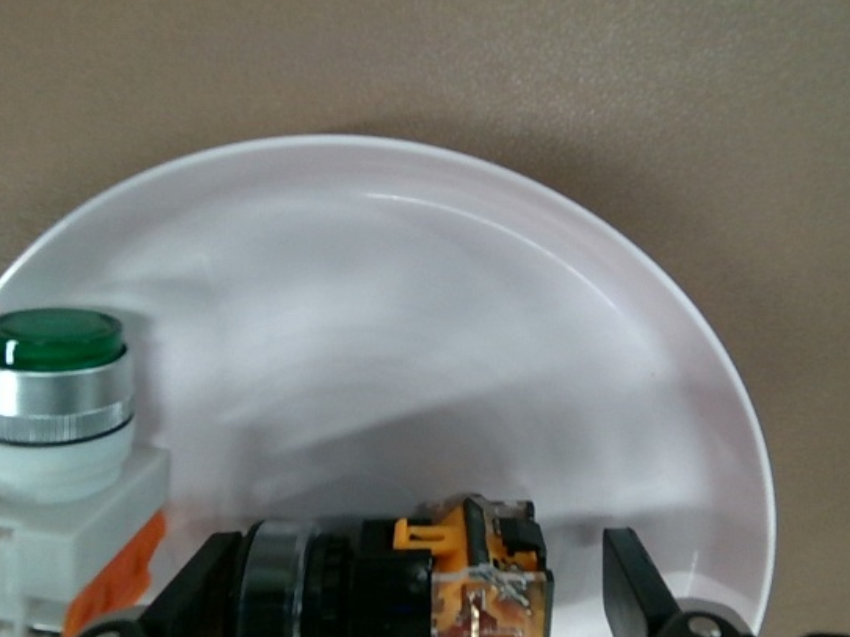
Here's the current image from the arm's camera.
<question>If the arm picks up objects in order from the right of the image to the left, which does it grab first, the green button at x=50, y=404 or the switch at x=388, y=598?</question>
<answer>the switch</answer>
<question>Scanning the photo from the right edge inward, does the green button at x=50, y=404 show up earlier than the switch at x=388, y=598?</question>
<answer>no</answer>
